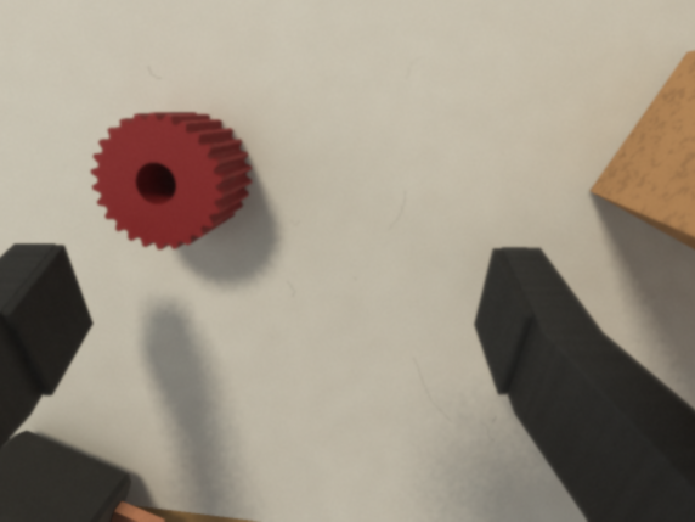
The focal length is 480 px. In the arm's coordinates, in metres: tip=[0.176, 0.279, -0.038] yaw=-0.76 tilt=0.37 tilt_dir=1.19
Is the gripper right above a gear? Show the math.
Gear: at (152, 184)
Going straight down, the gripper lands at: (302, 259)
Offset right in the picture ≈ -0.033 m
Offset up in the picture ≈ 0.022 m
Picture right, in the arm's axes = (cos(yaw), sin(yaw)) = (cos(-0.76), sin(-0.76)) = (0.725, -0.689)
Picture up, in the arm's axes = (-sin(yaw), cos(yaw)) = (0.689, 0.725)
Move = offset right × picture right + offset up × picture up = -0.033 × (0.725, -0.689) + 0.022 × (0.689, 0.725) = (-0.009, 0.039) m
Target = tip + move = (0.176, 0.279) + (-0.009, 0.039) = (0.167, 0.318) m
Length of the move = √((-0.009)² + 0.039²) = 0.040 m
Lined up (within 0.02 m)? 0.040 ≥ 0.02, so no
